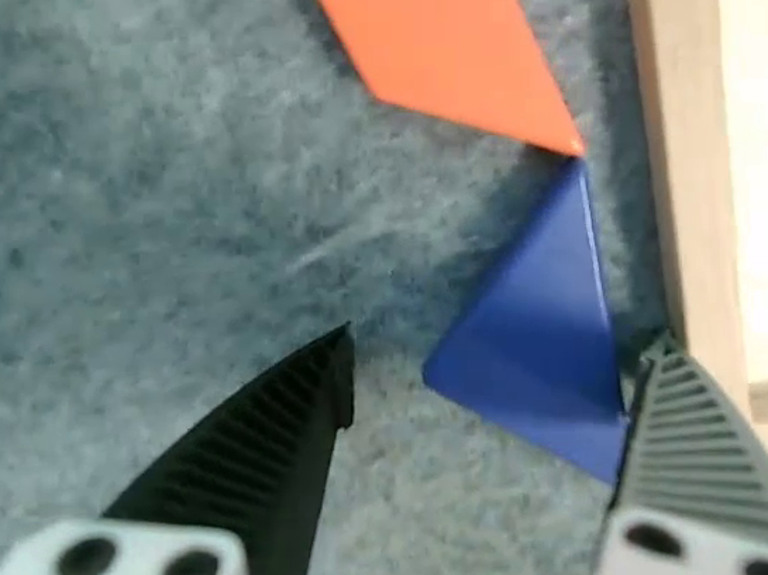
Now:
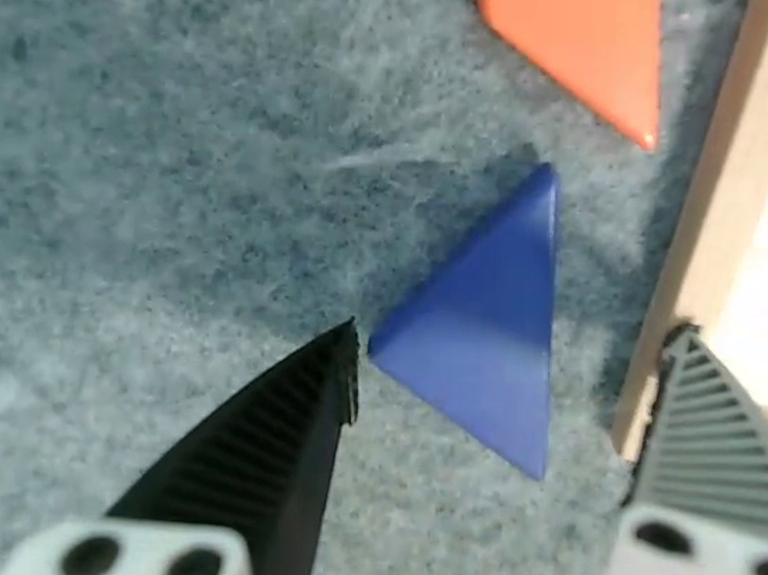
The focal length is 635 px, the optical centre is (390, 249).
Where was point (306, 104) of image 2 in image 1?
[258, 221]
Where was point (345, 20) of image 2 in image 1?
[263, 138]
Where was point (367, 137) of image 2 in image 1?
[320, 230]
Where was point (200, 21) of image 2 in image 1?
[147, 184]
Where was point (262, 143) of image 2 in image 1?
[235, 267]
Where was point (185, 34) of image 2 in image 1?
[139, 199]
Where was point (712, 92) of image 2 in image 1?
[630, 75]
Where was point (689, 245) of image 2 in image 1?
[669, 229]
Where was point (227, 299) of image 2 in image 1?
hidden
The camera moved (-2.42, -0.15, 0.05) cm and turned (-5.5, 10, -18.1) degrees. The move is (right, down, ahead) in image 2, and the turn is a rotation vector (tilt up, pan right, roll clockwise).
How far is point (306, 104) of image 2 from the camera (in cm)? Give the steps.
In image 1: (258, 221)
Lens distortion: small
Without the rotation = (258, 221) rotated by (5.5, -10, 18.1) degrees = (163, 97)
Parallax in x = 163 − 306 = -143 px
Pixels from centre = 163 − 390 = -227 px
Depth = (focal length × move right − pixels from centre × move ahead) ÷ parallax = (635 × (-2.42) − (-227) × 0.05) ÷ (-143) = (-1536.7 − (-11.35)) ÷ (-143) = -1525.35 ÷ (-143) = 10.7 cm
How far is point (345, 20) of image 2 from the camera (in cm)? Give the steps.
In image 1: (263, 138)
Lens distortion: small
Without the rotation = (263, 138) rotated by (5.5, -10, 18.1) degrees = (194, 13)
Parallax in x = 194 − 345 = -151 px
Pixels from centre = 194 − 390 = -196 px
Depth = (focal length × move right − pixels from centre × move ahead) ÷ parallax = (635 × (-2.42) − (-196) × 0.05) ÷ (-151) = (-1536.7 − (-9.8)) ÷ (-151) = -1526.9 ÷ (-151) = 10.1 cm
